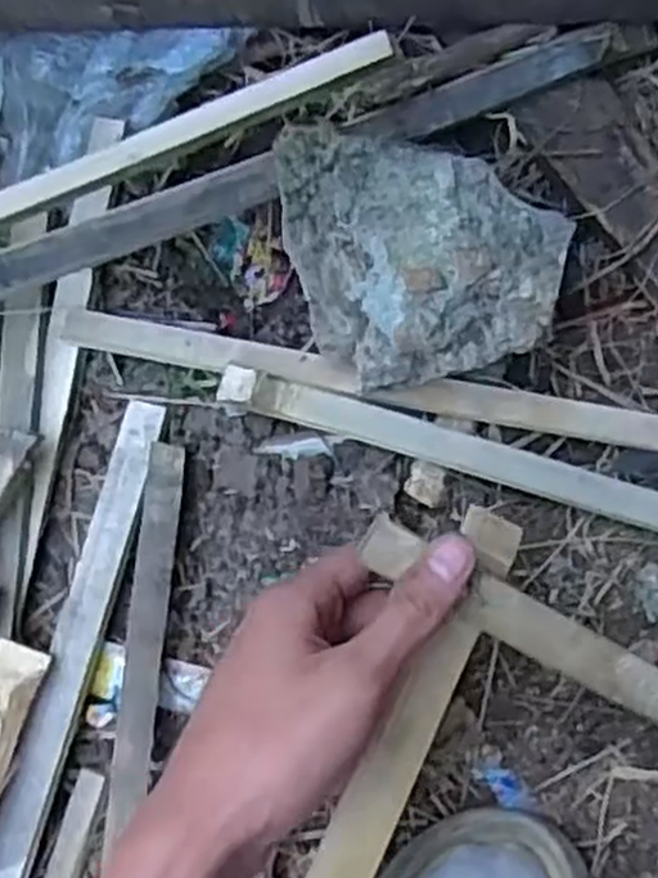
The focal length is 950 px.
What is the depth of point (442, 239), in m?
0.359
